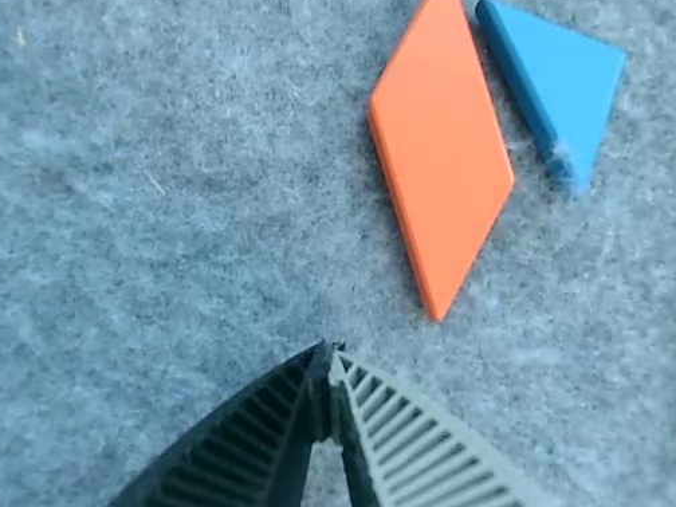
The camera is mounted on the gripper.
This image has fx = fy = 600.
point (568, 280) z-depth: 13.5 cm.
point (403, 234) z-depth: 12.7 cm.
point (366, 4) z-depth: 13.6 cm.
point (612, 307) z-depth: 13.5 cm.
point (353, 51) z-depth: 13.5 cm.
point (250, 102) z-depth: 13.3 cm.
